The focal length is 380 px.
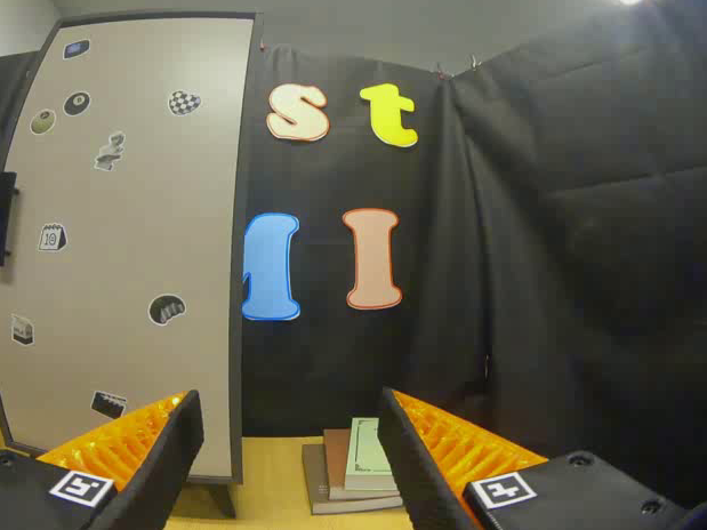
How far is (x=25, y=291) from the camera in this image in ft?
1.081

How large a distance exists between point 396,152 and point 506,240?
1.464 ft

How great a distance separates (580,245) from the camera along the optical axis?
0.751m

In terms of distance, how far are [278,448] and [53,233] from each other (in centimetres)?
62.3

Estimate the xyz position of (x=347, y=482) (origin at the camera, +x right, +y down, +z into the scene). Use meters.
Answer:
(0.008, 0.411, 0.510)

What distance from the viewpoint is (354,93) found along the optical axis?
3.513 ft

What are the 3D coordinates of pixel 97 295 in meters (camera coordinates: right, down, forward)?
(-0.312, 0.048, 0.368)

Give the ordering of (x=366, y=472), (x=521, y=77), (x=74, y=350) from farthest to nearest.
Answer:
(x=521, y=77), (x=366, y=472), (x=74, y=350)

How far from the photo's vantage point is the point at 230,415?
1.346 feet

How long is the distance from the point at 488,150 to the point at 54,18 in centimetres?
279.9

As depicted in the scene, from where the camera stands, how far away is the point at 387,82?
3.608ft

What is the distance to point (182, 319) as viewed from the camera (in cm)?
40.1

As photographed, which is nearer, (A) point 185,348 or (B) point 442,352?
(A) point 185,348

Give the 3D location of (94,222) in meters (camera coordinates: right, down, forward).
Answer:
(-0.322, -0.058, 0.369)

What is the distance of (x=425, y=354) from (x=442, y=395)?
154 millimetres

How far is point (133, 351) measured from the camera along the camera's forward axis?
0.380 meters

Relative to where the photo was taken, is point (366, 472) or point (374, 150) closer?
point (366, 472)

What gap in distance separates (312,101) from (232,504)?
3.872 ft

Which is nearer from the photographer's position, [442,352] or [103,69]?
[103,69]

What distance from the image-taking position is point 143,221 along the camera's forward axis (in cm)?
39.1

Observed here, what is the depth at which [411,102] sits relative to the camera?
109.4 centimetres

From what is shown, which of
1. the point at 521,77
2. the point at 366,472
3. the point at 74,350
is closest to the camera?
the point at 74,350

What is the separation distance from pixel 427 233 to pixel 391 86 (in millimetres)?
575
